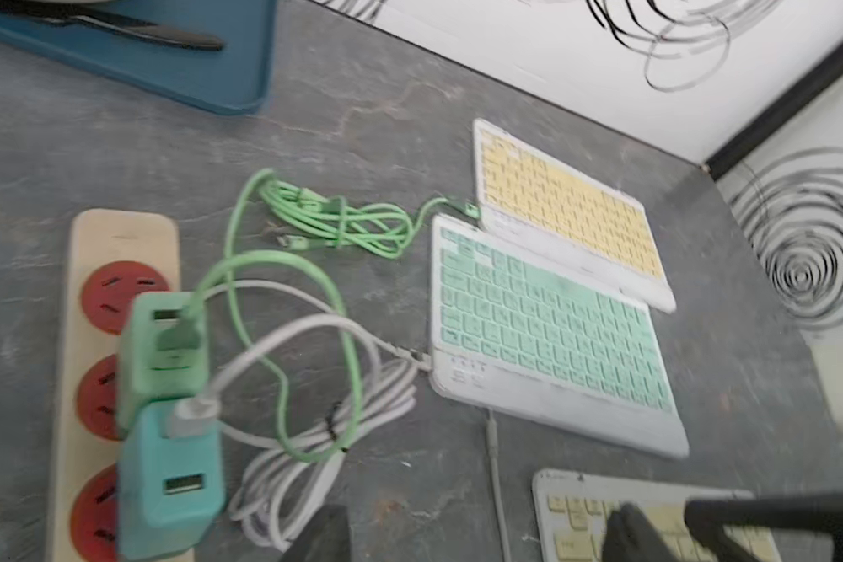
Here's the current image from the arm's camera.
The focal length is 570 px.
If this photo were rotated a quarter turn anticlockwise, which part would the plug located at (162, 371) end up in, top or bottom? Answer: Bottom
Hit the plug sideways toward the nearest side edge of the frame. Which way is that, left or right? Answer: Left
